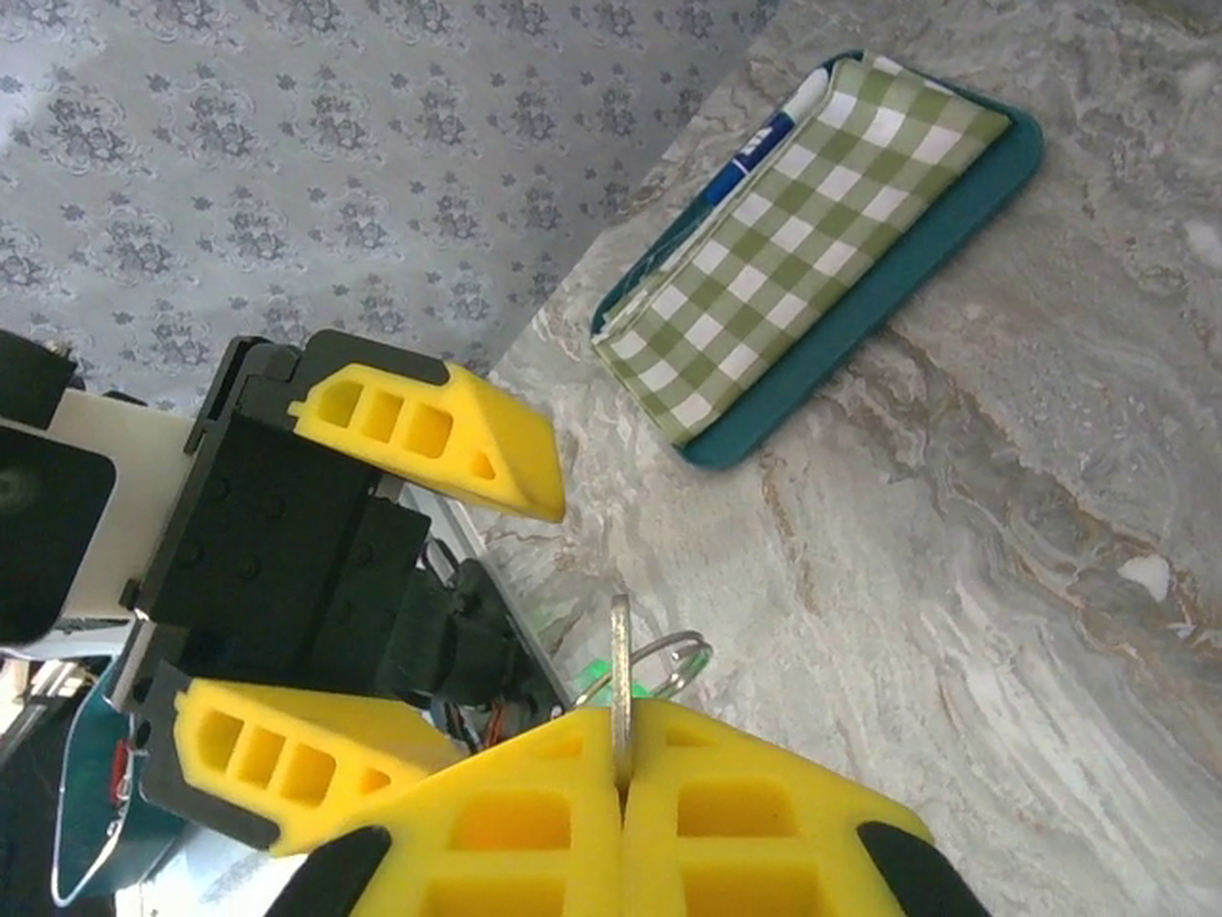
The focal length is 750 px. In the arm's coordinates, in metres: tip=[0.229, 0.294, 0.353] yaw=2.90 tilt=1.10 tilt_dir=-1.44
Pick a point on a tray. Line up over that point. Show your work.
Tray: pixel (716, 451)
Where the gripper would land: (1071, 848)
Error right in the picture ~ -0.146 m
Error up in the picture ~ 0.252 m
Picture right, in the arm's axes = (cos(yaw), sin(yaw)) = (cos(2.90), sin(2.90)) = (-0.971, 0.239)
Picture up, in the arm's axes = (-sin(yaw), cos(yaw)) = (-0.239, -0.971)
Move = error right * picture right + error up * picture up = -0.146 * (-0.971, 0.239) + 0.252 * (-0.239, -0.971) = (0.082, -0.280) m
New position = tip + move = (0.229, 0.294) + (0.082, -0.280) = (0.311, 0.014) m
Length of the move = sqrt(0.082**2 + (-0.280)**2) = 0.292 m
Lined up before moving (within 0.02 m)? 0.292 >= 0.02, so no
